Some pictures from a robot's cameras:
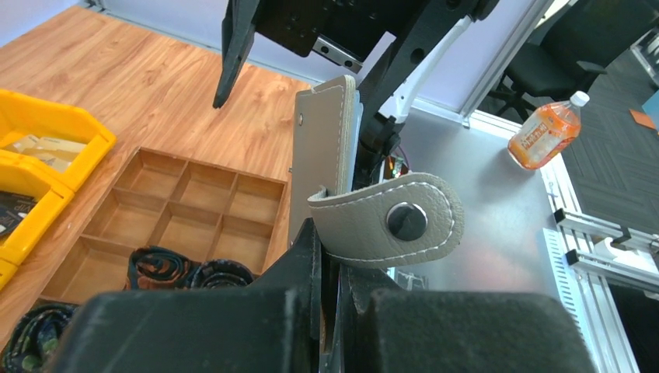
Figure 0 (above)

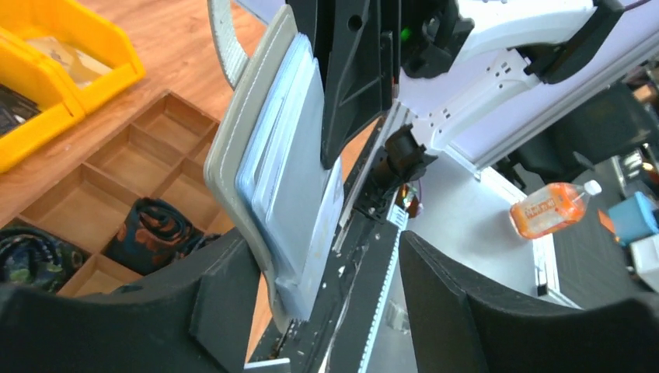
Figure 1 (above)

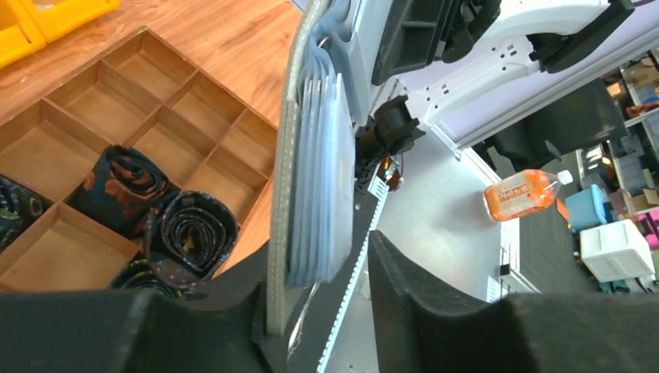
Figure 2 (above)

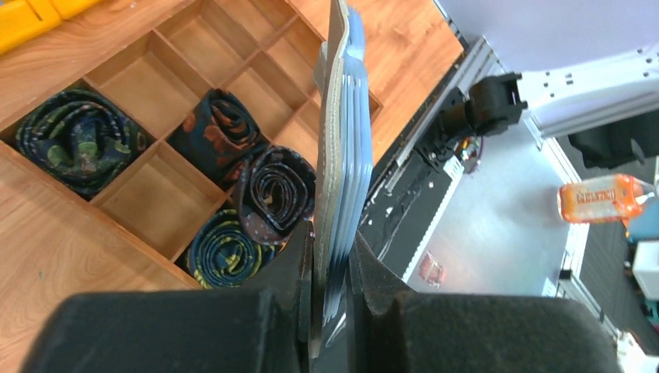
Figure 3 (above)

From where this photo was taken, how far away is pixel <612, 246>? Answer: 120.0 inches
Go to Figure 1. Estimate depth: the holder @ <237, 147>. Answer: 4.1 inches
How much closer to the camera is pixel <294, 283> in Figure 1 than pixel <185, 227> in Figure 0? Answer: 15.4 inches
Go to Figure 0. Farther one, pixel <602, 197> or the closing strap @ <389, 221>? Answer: pixel <602, 197>
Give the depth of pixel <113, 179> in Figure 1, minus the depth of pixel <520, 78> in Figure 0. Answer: -67.1 inches
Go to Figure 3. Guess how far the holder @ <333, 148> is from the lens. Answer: 3.9 inches
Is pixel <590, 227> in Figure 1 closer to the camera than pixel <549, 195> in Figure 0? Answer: no
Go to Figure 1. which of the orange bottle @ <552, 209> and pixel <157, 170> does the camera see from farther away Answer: the orange bottle @ <552, 209>
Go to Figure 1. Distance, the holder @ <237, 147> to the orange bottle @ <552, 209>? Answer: 34.4 inches
